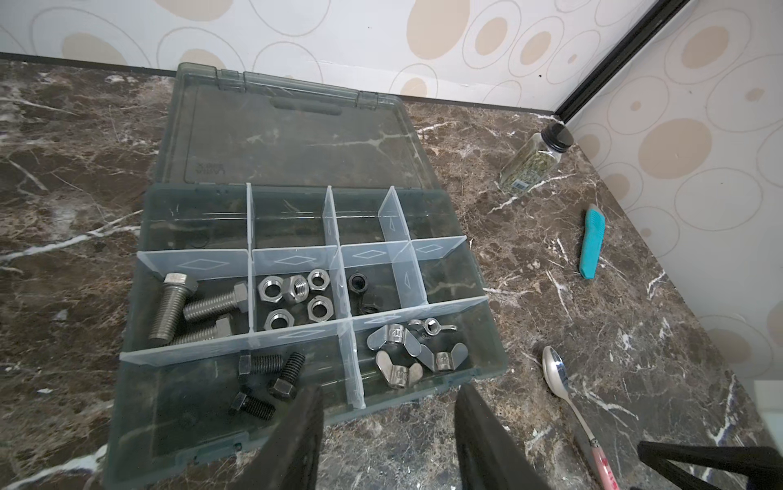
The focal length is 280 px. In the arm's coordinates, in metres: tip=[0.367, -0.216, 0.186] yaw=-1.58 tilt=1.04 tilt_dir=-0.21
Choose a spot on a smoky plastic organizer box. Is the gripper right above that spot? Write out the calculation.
Smoky plastic organizer box: pixel (182, 394)
Going straight down, the gripper lands at: (319, 414)
Gap right in the image ≈ -0.106 m
Gap up in the image ≈ 0.013 m
Image right, in the arm's axes = (cos(yaw), sin(yaw)) = (cos(-1.58), sin(-1.58)) = (-0.009, -1.000)
Image up, in the arm's axes = (-sin(yaw), cos(yaw)) = (1.000, -0.009)
Move = gap right · image right + gap up · image up = -0.106 · (-0.009, -1.000) + 0.013 · (1.000, -0.009) = (0.014, 0.106) m
Target = tip + move = (0.367, -0.216) + (0.014, 0.106) = (0.381, -0.110) m
Length of the move = √(0.014² + 0.106²) = 0.107 m
Lined up (within 0.02 m)? 0.107 ≥ 0.02, so no
